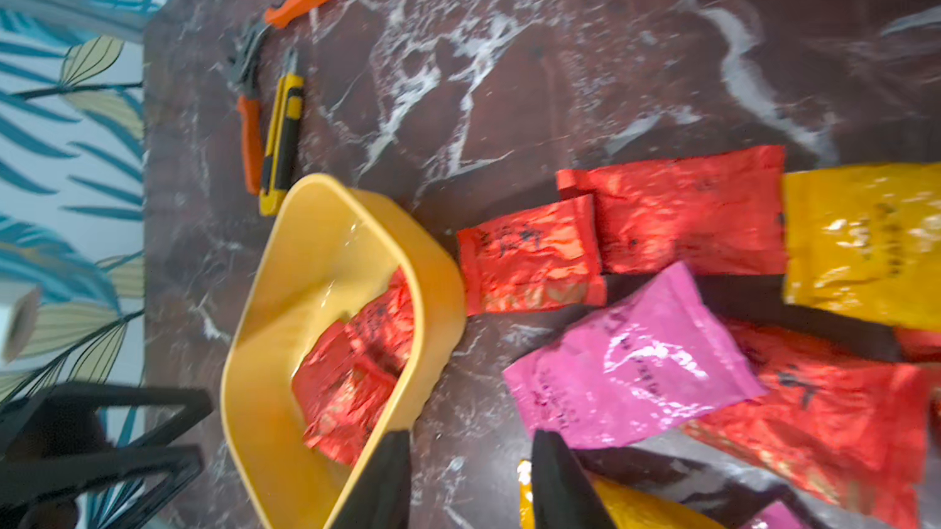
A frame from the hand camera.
approach-axis distance from fingertips to the red tea bag located at 531,254 (centimeters): 14.8
the orange bag located at 837,427 fingertip range (centimeters): 15.7
the red tea bag located at 531,254 left-right offset relative to the gripper (centimeters; use signs: + is right): 3.5
